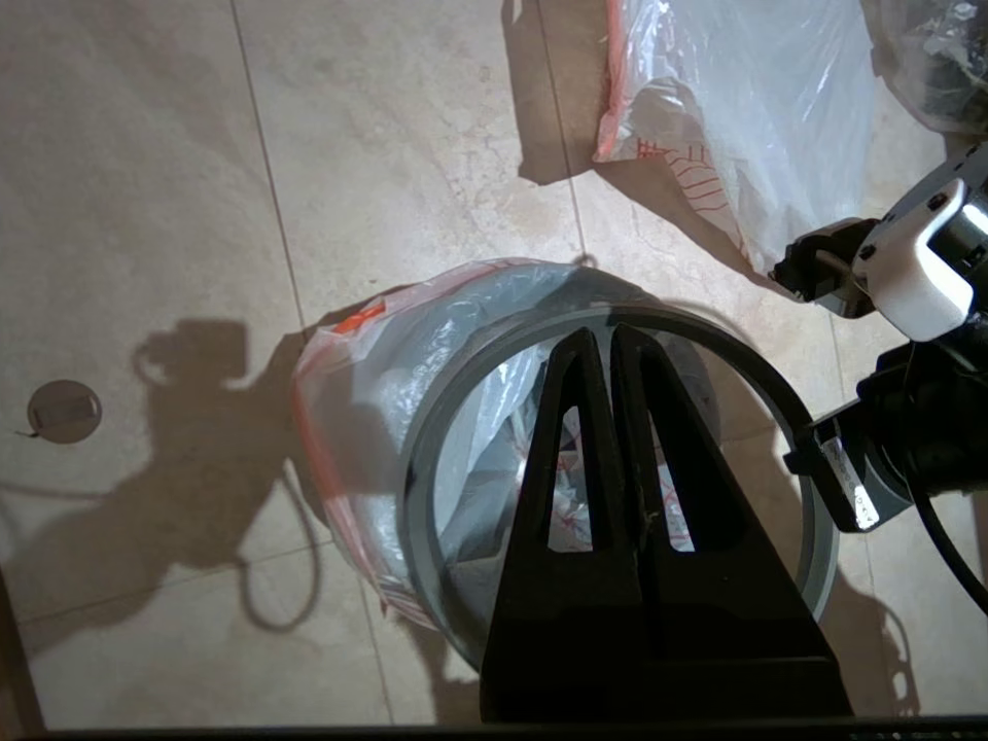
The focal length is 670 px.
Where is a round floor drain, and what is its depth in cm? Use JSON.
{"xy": [66, 404], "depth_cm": 62.8}
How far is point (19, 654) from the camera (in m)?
0.618
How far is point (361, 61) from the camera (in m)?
0.690
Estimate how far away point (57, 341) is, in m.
0.626
